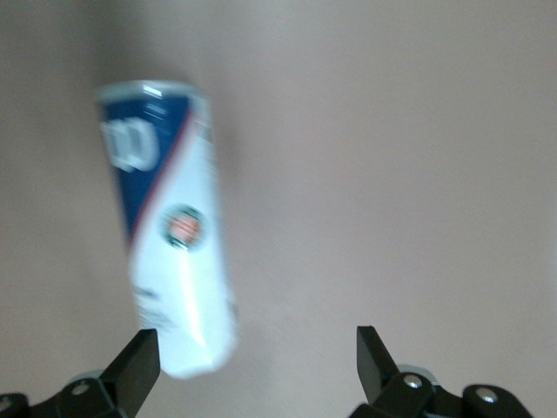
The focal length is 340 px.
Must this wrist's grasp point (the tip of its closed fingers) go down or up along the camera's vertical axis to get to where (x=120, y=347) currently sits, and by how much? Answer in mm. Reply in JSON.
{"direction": "down", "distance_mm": 68}

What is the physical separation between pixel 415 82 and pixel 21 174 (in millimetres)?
364

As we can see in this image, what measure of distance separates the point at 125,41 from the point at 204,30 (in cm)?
6.5

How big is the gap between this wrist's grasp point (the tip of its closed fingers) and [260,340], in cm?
19.1

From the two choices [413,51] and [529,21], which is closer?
[413,51]

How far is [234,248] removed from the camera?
0.32m

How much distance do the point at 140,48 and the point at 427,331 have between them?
408 millimetres

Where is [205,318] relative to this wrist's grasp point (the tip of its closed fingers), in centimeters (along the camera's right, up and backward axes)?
(-4.6, -2.2, -9.0)

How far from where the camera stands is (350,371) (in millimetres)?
369

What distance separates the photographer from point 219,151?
30.3 centimetres

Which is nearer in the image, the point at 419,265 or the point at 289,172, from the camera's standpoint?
the point at 289,172

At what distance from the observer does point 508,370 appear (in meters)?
0.42

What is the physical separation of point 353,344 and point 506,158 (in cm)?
26.5

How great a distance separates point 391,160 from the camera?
0.34 m

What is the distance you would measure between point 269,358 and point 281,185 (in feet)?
0.58

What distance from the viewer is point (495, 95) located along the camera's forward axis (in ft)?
1.16

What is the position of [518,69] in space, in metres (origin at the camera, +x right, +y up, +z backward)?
(0.253, 0.150, -0.355)

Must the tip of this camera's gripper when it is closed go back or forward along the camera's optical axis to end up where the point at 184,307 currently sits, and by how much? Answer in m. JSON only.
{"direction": "forward", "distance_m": 0.081}

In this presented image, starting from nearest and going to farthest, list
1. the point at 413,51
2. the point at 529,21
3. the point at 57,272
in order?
the point at 57,272 < the point at 413,51 < the point at 529,21

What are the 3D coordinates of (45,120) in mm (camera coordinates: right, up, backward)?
(-191, 73, -271)

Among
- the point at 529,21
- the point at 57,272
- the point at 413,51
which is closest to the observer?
the point at 57,272

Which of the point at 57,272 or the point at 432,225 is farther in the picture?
the point at 432,225

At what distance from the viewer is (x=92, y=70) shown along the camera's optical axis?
272mm

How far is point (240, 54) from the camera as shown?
29.5 cm

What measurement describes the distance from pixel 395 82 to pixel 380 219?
137 millimetres

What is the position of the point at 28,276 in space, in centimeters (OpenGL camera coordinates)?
(-21.5, -5.6, -28.4)

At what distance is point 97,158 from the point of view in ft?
0.93
